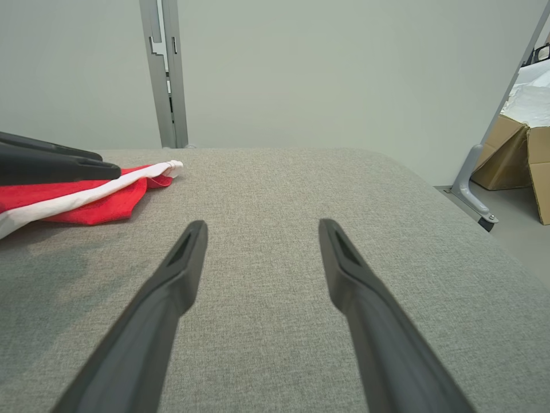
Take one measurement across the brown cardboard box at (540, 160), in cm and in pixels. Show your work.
Actual size ≈ 32.5 cm
Opposite edges: (539, 213), (542, 127)
Size in the image = sqrt((542 - 539)^2 + (213 - 127)^2) = 86 px
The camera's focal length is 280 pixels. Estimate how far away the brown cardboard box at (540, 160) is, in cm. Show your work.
Depth = focal length * actual size / size in the image = 280 * 32.5 / 86 = 105.8 cm
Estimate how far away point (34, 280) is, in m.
0.212
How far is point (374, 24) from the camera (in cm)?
63.2
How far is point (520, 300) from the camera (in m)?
0.236
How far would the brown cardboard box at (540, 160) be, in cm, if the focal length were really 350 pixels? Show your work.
Depth = focal length * actual size / size in the image = 350 * 32.5 / 86 = 132.3 cm
